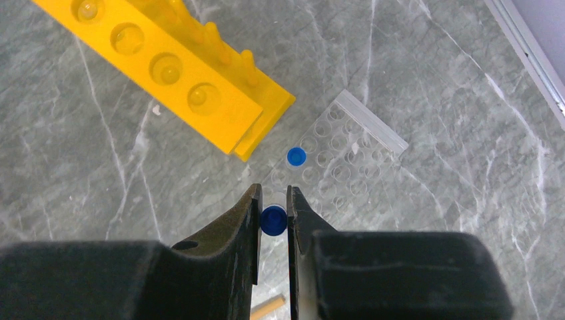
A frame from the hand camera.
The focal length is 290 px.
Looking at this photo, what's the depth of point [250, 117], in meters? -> 0.189
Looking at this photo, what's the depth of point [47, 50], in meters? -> 0.273
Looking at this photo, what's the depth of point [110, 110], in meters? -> 0.274
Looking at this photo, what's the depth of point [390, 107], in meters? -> 0.286
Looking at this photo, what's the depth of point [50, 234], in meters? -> 0.269
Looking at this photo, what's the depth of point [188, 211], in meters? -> 0.275
